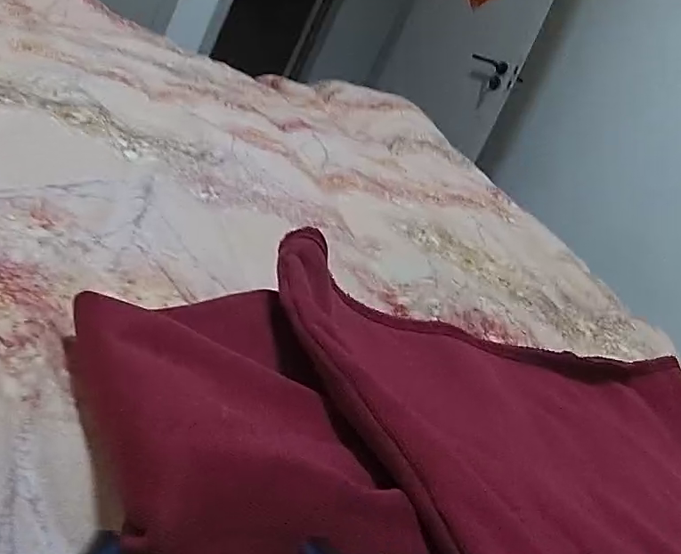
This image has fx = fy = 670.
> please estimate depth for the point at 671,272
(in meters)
The point at 671,272 sits about 1.979 m away.
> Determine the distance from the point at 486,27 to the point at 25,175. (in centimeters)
250.5 cm or so.
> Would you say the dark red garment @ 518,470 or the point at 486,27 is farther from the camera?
The point at 486,27 is deeper.
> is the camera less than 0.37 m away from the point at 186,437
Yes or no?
yes
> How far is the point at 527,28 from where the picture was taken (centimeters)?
235.1 cm.
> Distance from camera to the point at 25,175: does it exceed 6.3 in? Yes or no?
yes
